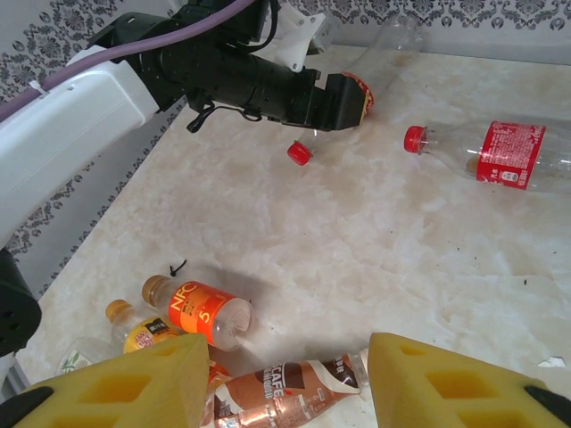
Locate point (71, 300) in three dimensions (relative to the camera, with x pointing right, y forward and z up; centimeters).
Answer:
(-34.6, 56.2, -13.3)

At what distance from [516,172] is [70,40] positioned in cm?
65.9

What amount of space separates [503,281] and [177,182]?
479 millimetres

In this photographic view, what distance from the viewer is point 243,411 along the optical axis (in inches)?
12.37

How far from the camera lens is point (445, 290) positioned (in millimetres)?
349

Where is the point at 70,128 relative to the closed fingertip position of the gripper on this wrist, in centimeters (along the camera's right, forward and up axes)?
(-15.6, 15.8, 10.0)

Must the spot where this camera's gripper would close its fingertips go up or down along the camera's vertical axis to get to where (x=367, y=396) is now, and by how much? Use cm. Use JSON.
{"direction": "down", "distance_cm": 13.5}

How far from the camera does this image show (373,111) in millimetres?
486

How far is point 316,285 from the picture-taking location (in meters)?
0.406

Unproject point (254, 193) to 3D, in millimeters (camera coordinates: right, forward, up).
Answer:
(-45, 506, 36)

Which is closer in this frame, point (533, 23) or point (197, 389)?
point (197, 389)

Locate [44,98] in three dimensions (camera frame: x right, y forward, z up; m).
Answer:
(-0.172, 0.248, 0.085)

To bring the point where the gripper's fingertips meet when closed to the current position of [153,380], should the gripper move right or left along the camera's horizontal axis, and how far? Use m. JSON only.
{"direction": "left", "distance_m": 0.026}

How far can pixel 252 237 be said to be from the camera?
47.4cm

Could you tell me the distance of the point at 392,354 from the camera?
0.077 metres

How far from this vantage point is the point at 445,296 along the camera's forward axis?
34.6cm

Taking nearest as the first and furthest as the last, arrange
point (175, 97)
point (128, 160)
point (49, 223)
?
point (175, 97) → point (49, 223) → point (128, 160)

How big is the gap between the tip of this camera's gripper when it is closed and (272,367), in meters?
0.267

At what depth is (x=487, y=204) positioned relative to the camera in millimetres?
369

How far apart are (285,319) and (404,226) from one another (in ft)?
0.564

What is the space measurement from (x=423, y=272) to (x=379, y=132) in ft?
0.654

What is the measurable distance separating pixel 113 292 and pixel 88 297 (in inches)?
2.09

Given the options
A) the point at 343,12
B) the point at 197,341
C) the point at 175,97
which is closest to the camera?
the point at 197,341

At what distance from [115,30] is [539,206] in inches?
16.59

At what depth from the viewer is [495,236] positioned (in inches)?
13.84

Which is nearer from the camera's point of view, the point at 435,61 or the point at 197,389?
the point at 197,389

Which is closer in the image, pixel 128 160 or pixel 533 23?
pixel 533 23
